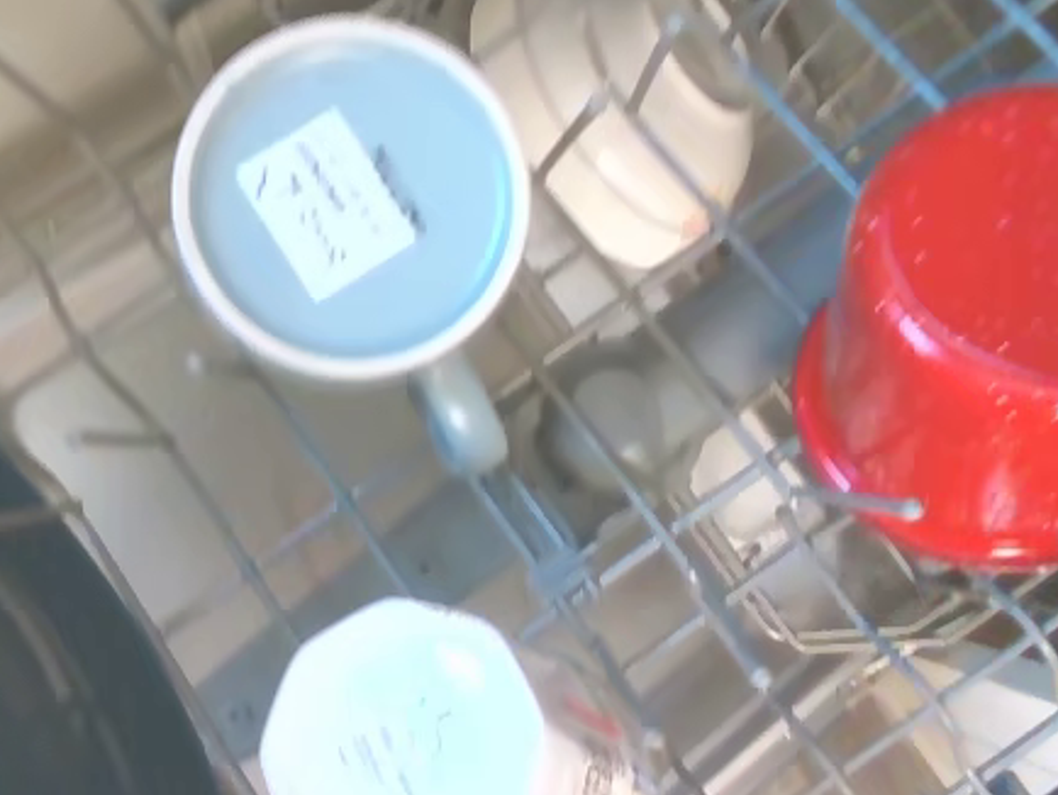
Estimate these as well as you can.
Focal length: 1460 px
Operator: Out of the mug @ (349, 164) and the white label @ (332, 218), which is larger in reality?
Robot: the mug
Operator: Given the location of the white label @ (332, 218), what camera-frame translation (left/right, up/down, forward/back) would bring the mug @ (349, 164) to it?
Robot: left 0 cm, then down 1 cm, then forward 0 cm
